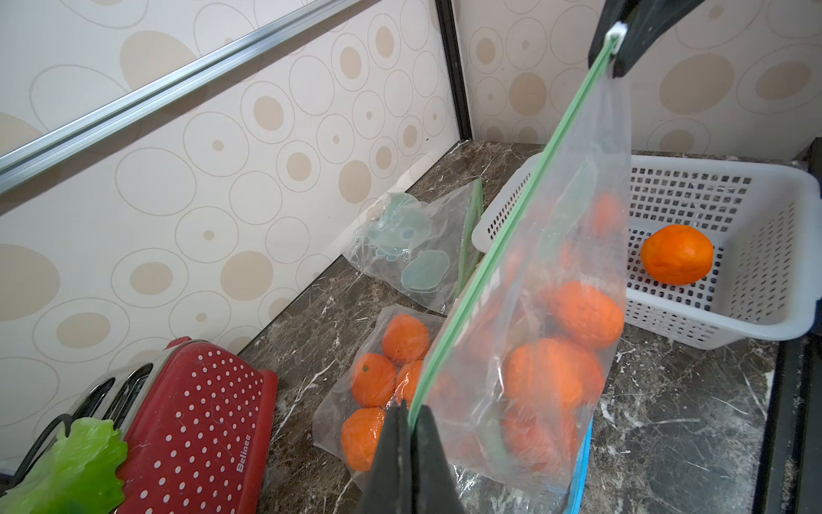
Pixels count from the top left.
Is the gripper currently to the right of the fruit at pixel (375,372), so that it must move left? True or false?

True.

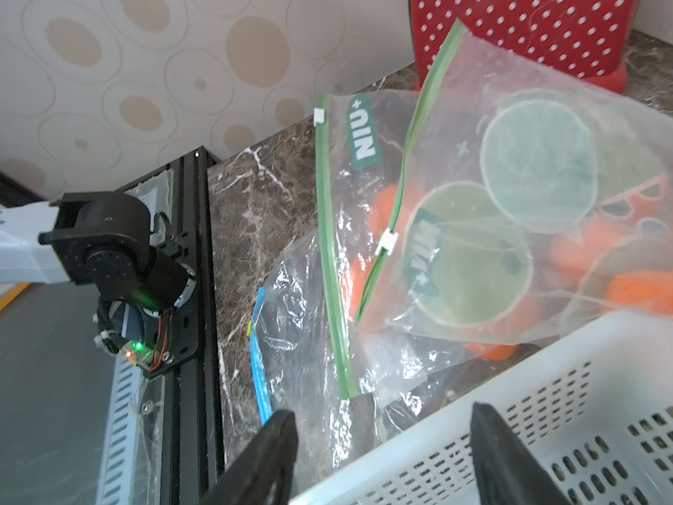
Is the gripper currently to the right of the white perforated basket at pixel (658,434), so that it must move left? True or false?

False.

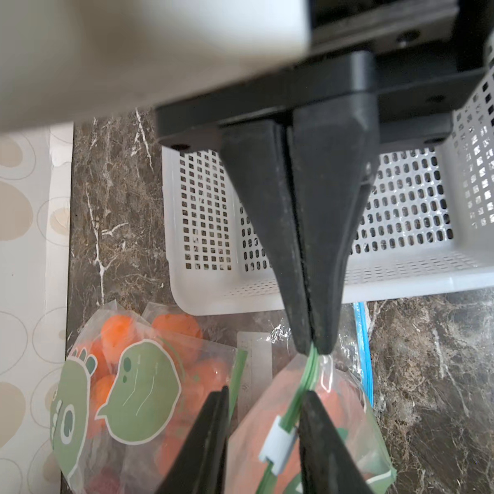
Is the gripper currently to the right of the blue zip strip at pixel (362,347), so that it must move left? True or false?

False.

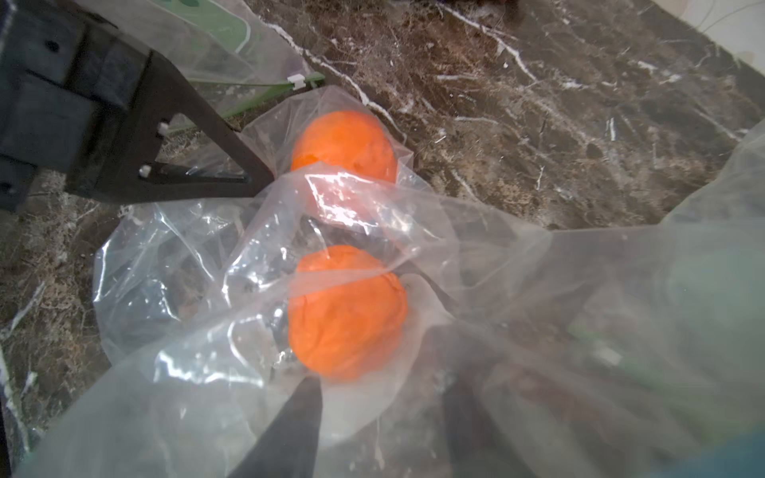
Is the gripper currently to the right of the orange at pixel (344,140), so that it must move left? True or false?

True.

